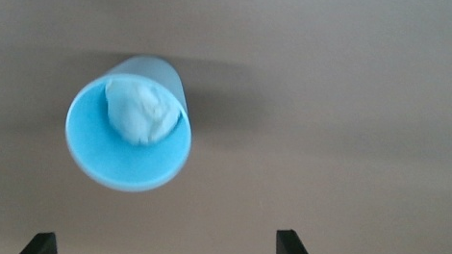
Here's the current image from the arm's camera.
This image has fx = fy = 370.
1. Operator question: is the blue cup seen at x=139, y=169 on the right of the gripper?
no
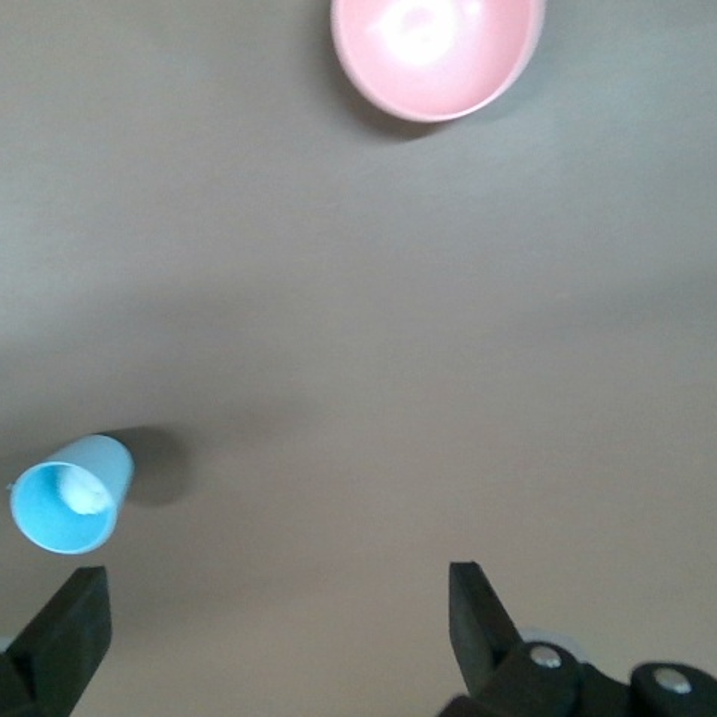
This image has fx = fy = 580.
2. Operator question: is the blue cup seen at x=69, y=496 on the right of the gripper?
no
